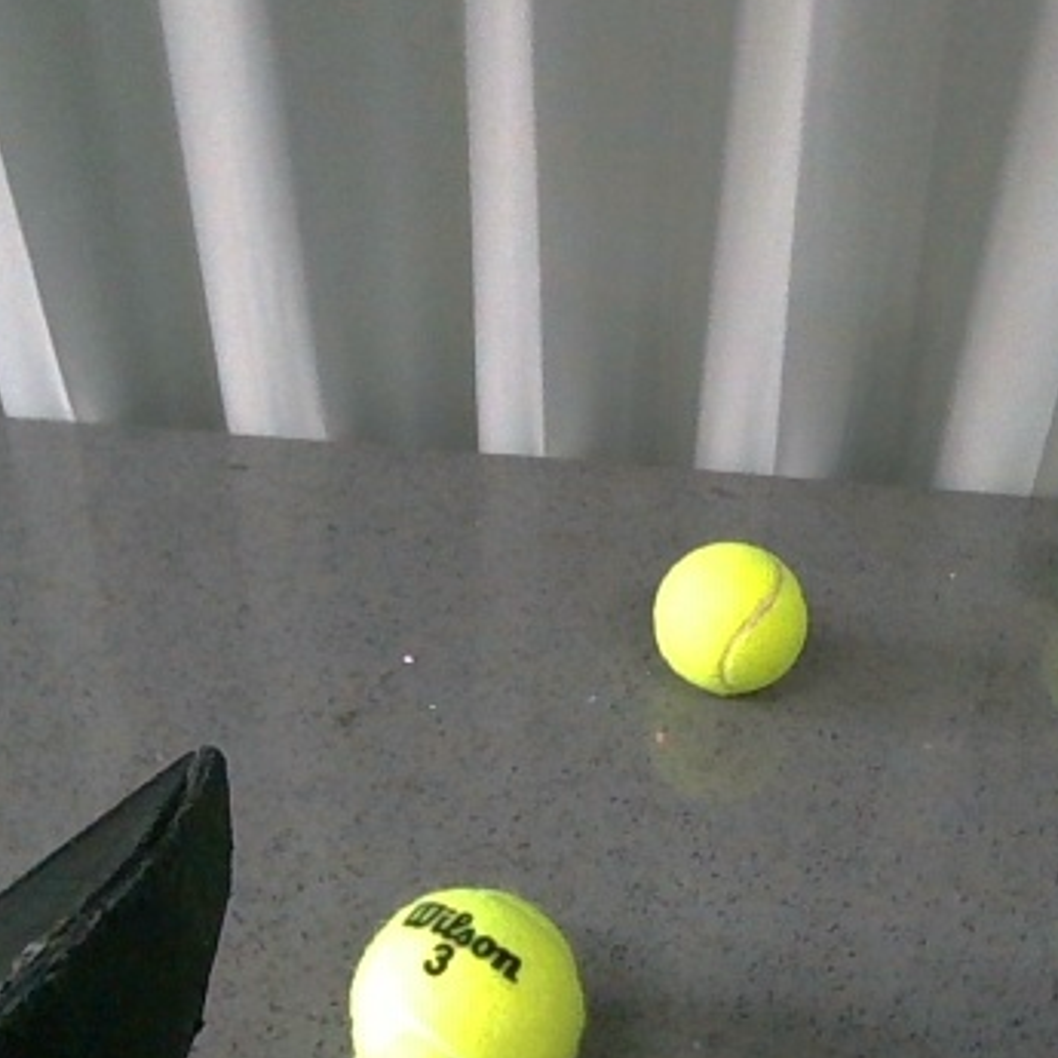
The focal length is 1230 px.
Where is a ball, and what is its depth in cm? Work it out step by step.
Pixel: (464, 985)
Edges: (351, 1010), (584, 1010)
Size in pixels = 584 − 351 = 233 px
Real size ≈ 6.6 cm
Distance = focal length × real size ÷ size in pixels = 1230 × 6.6 ÷ 233 = 34.8 cm
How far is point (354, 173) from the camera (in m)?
0.660
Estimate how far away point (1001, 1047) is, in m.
0.396
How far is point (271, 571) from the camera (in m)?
0.610
